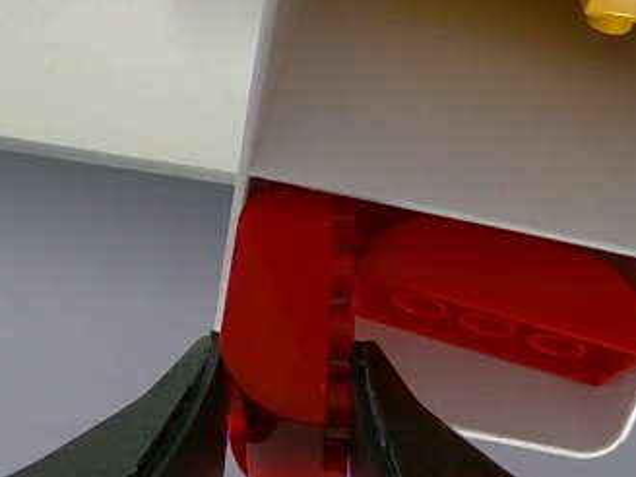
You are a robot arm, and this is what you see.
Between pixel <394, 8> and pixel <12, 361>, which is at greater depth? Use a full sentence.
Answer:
Between pixel <394, 8> and pixel <12, 361>, the object deeper in the scene is pixel <12, 361>.
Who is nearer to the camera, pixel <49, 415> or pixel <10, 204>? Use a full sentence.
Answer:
In the comparison between pixel <49, 415> and pixel <10, 204>, the closer to the camera is pixel <49, 415>.
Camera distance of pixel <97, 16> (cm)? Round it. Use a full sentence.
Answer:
The distance from the camera to pixel <97, 16> comes out to 27 centimeters.
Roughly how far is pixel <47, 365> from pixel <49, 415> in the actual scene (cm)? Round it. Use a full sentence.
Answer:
Pixel <49, 415> lies at a distance from pixel <47, 365> of about 2 centimeters.
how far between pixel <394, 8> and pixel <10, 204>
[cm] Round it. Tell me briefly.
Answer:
The distance from pixel <394, 8> to pixel <10, 204> is 23 centimeters.
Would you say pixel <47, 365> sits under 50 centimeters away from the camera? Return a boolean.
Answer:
true
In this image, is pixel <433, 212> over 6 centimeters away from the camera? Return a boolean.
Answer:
true
